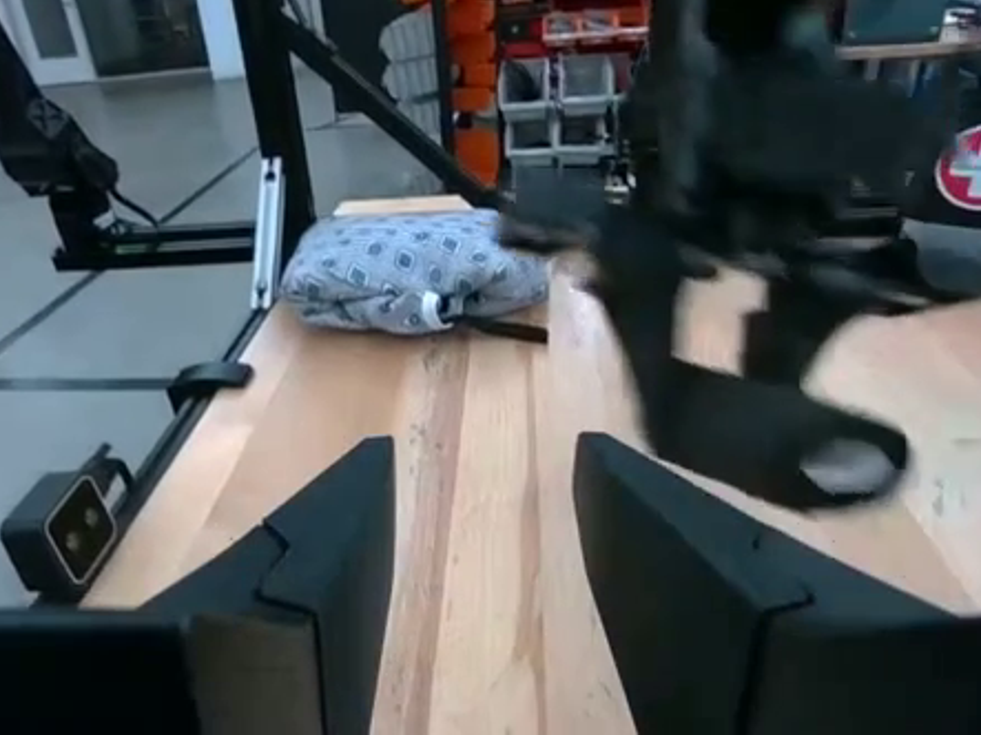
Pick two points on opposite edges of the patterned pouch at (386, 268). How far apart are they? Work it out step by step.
Physical size ~ 21.1 cm
Edge pixels: (290, 262), (548, 278)
Size in pixels = sqrt((548 - 290)**2 + (278 - 262)**2) = 258 px
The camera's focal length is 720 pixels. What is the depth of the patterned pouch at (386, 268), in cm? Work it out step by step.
Distance = focal length * physical size / size in pixels = 720 * 21.1 / 258 = 58.9 cm
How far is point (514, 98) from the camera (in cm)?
230.6
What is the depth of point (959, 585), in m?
0.32
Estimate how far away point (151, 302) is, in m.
2.83
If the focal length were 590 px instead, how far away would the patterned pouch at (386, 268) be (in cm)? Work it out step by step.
Distance = focal length * physical size / size in pixels = 590 * 21.1 / 258 = 48.3 cm
